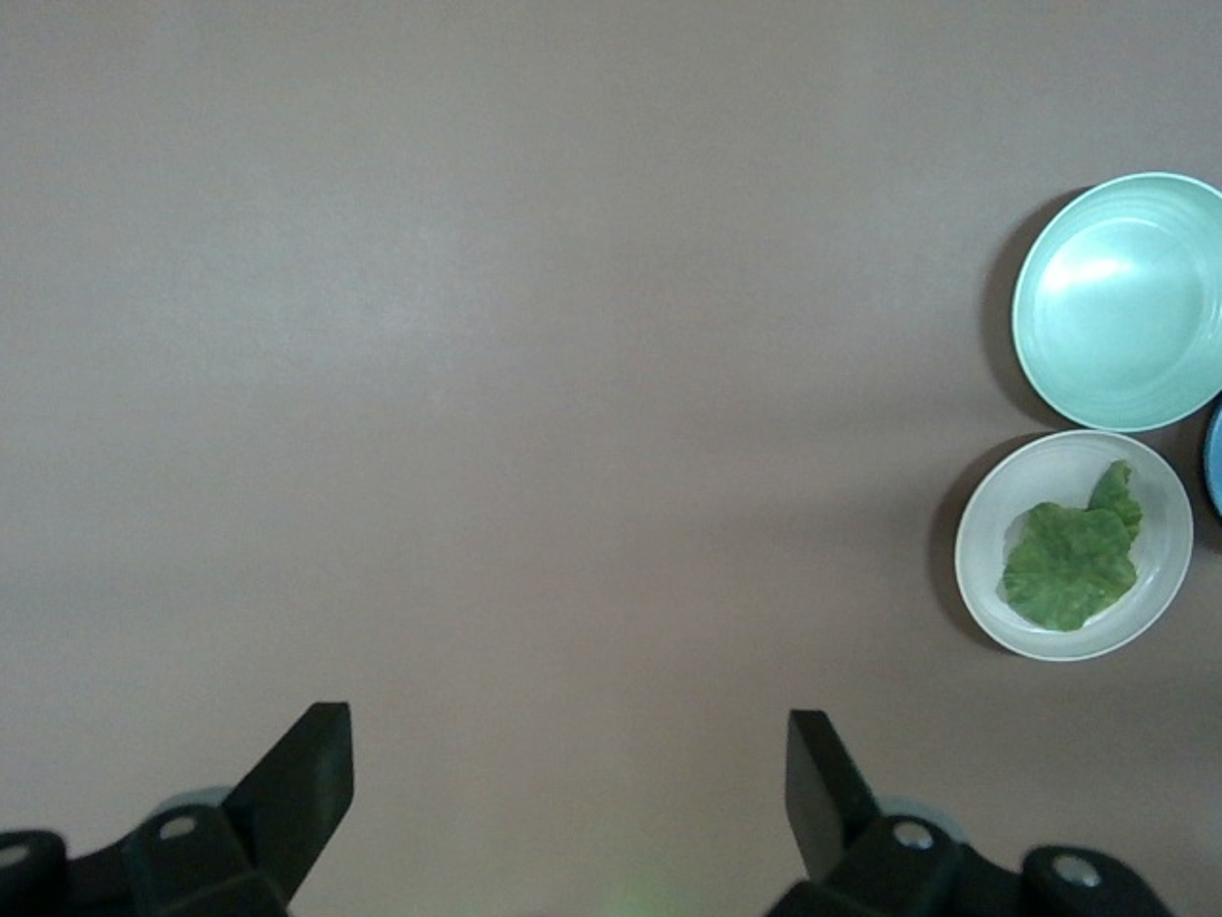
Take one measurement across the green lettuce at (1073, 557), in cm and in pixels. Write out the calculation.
True size ≈ 11.9 cm
Edges: (1004, 596), (1138, 522)
Apparent size = sqrt((1138 - 1004)^2 + (596 - 522)^2) = 153 px
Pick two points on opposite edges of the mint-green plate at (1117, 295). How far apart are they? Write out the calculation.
True size ≈ 19.3 cm
Edges: (1116, 180), (1116, 430)
Apparent size = 430 - 180 = 250 px
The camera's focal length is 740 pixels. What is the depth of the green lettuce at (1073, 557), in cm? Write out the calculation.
Depth = focal length * true size / apparent size = 740 * 11.9 / 153 = 57.6 cm
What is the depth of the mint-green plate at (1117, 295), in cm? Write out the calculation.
Depth = focal length * true size / apparent size = 740 * 19.3 / 250 = 57.1 cm
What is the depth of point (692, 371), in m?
0.599
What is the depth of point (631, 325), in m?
0.592
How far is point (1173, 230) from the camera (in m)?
0.578
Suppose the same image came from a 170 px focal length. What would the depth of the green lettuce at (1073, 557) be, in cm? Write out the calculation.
Depth = focal length * true size / apparent size = 170 * 11.9 / 153 = 13.2 cm
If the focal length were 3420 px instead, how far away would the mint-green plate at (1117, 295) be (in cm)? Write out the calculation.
Depth = focal length * true size / apparent size = 3420 * 19.3 / 250 = 264.0 cm
